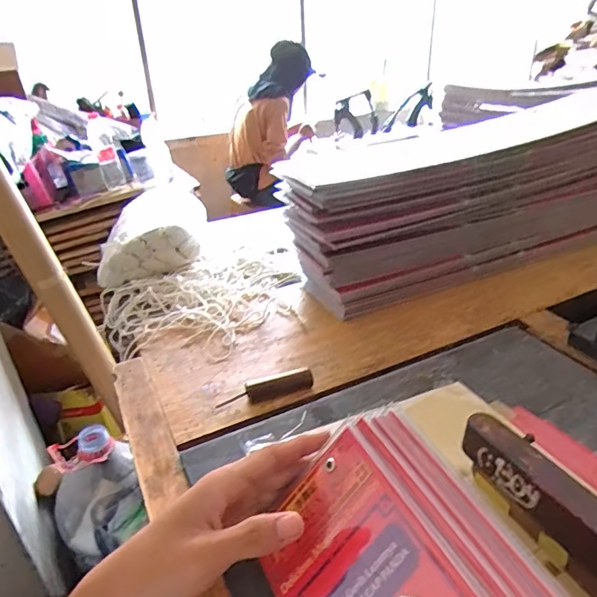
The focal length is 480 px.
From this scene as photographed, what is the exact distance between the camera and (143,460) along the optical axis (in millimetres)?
408

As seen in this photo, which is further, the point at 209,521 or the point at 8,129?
the point at 8,129

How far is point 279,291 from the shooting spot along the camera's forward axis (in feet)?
2.15

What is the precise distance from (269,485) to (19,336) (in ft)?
4.00

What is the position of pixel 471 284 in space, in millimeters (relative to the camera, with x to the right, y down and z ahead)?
(222, -18, 611)

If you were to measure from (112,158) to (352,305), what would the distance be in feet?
4.09

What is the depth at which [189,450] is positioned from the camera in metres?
0.41

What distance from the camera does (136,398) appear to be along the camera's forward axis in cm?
47.9

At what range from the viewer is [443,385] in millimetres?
467

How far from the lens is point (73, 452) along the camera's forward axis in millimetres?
1044

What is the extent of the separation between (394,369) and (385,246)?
0.16 meters

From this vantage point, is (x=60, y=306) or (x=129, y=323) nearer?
(x=129, y=323)

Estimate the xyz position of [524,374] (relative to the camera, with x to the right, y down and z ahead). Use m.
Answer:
(0.226, 0.076, 0.476)

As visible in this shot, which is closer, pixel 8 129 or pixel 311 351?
pixel 311 351

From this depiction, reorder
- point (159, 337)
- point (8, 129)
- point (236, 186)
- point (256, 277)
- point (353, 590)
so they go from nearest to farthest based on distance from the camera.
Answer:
point (353, 590) < point (159, 337) < point (256, 277) < point (8, 129) < point (236, 186)

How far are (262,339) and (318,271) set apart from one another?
10.5 cm

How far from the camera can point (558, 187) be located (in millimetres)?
684

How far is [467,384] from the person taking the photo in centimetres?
46.5

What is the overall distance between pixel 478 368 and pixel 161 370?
1.090ft

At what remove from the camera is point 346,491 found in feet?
0.96

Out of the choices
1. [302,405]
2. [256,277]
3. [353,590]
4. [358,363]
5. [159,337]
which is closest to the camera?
[353,590]

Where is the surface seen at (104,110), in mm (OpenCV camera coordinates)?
(-1058, -1025, 2595)

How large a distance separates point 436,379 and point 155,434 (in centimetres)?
27.4
